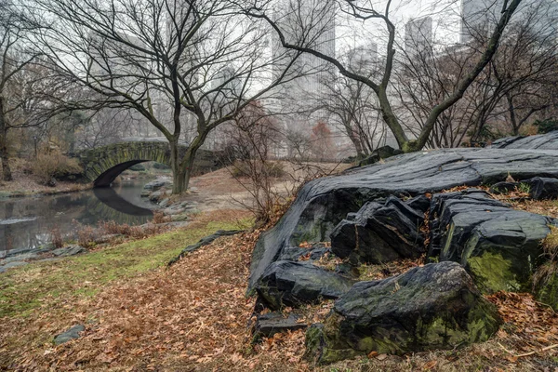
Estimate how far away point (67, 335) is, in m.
3.99
